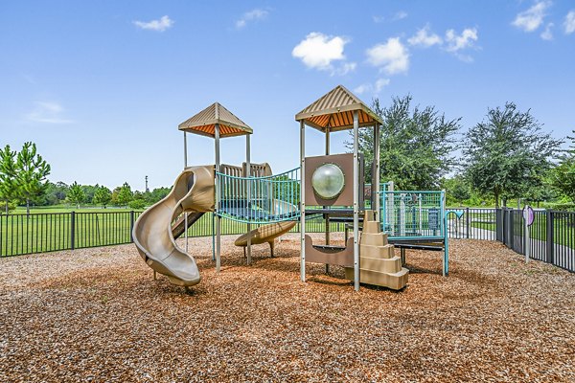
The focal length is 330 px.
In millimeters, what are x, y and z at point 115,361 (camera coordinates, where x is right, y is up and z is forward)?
(-1784, -1764, 3383)

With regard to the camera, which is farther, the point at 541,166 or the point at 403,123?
the point at 403,123

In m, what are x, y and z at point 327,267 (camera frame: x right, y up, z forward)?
(0.93, -1.79, 7.64)

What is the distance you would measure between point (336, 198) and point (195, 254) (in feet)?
20.4

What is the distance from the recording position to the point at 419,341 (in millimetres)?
3840

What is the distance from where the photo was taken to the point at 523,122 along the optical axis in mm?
22203

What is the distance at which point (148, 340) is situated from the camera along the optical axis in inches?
154

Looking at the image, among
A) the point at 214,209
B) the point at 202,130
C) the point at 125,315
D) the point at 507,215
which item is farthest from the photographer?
the point at 507,215

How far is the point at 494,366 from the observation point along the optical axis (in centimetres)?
325

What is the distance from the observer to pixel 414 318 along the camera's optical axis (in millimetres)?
4637

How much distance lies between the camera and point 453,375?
10.1ft

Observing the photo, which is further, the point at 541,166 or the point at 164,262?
the point at 541,166

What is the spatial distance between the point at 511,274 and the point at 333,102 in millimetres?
5684

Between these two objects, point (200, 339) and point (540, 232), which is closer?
point (200, 339)

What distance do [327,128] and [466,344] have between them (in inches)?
219

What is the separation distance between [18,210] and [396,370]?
61756mm

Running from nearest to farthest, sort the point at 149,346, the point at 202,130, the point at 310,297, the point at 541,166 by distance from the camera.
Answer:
the point at 149,346 < the point at 310,297 < the point at 202,130 < the point at 541,166

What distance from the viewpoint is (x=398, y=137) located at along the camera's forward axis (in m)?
23.8

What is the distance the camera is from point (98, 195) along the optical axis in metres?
65.2

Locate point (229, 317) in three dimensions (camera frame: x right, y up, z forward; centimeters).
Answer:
(-84, -182, 470)

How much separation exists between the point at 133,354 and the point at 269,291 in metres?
2.85

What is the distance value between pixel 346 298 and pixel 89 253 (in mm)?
8938

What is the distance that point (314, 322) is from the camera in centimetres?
450
